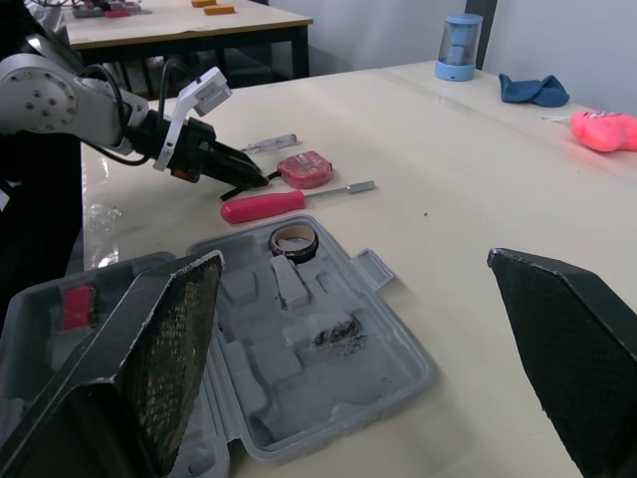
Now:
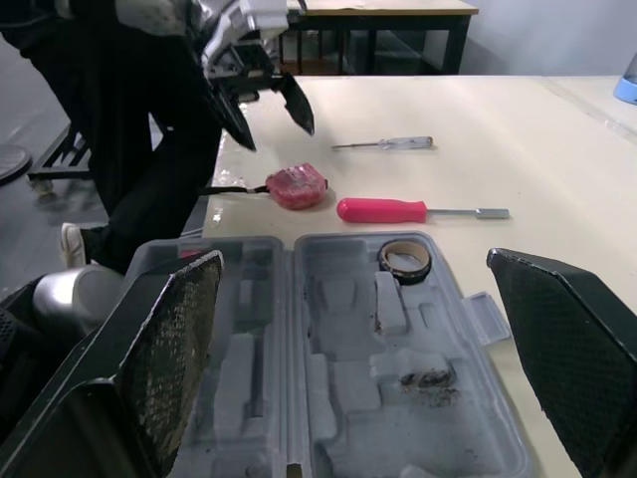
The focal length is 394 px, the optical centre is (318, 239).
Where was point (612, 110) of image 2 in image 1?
[436, 87]
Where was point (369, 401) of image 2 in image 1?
[291, 368]
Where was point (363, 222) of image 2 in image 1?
[249, 220]
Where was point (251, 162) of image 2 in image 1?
[121, 191]
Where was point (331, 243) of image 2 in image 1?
[222, 244]
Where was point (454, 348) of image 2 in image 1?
[353, 301]
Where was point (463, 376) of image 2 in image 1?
[366, 322]
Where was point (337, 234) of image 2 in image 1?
[226, 234]
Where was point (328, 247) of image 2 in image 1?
[221, 248]
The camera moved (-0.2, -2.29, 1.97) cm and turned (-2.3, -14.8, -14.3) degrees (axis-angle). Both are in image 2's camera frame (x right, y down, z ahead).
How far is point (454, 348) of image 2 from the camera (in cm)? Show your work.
Same point in image 1: (353, 301)
Lens distortion: small
With the camera's turn undone = (353, 301) rotated by (2.3, 14.8, 14.3) degrees = (443, 308)
Shift in y = 308 - 348 = -40 px
Pixels from centre = 308 - 239 = 69 px
Depth = (focal length · move down - pixels from centre · move ahead) / shift = (394 · (-2.29) - 69 · 1.97) / (-40) = (-902.26 - 135.93) / (-40) = -1038.19 / (-40) = 26.0 cm
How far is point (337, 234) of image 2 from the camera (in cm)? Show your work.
Same point in image 1: (226, 234)
Lens distortion: small
With the camera's turn undone = (226, 234) rotated by (2.3, 14.8, 14.3) degrees = (334, 209)
Shift in y = 209 - 234 = -25 px
Pixels from centre = 209 - 239 = -30 px
Depth = (focal length · move down - pixels from centre · move ahead) / shift = (394 · (-2.29) - (-30) · 1.97) / (-25) = (-902.26 - (-59.1)) / (-25) = -843.16 / (-25) = 33.7 cm
